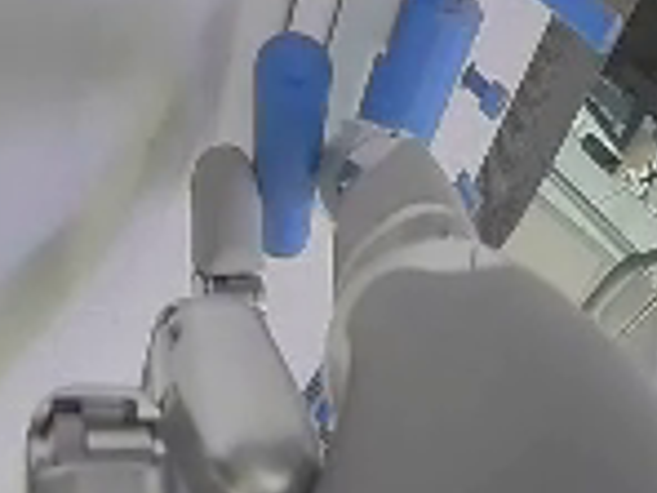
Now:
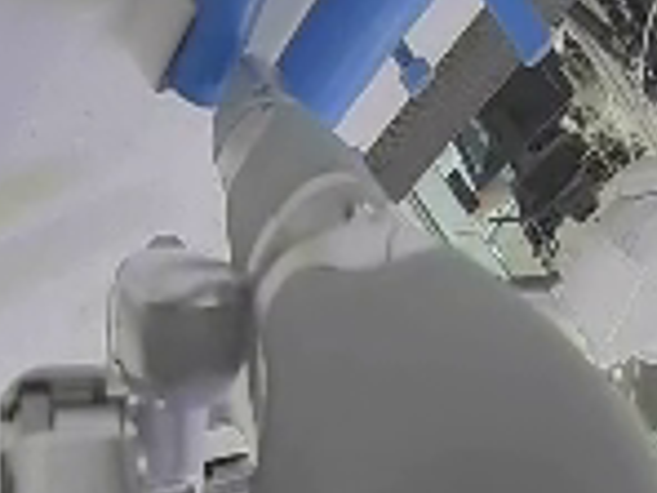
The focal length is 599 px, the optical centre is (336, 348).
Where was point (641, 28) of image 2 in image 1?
out of view
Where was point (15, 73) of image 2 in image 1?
[131, 246]
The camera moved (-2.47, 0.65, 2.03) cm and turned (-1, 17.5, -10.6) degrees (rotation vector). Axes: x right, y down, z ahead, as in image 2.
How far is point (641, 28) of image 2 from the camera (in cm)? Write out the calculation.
In image 1: out of view, so can't triangulate
Estimated depth ≈ 66.9 cm
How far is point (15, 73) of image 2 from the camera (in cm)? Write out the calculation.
In image 1: (131, 246)
Lens distortion: too large to triangulate
Estimated depth ≈ 9.9 cm
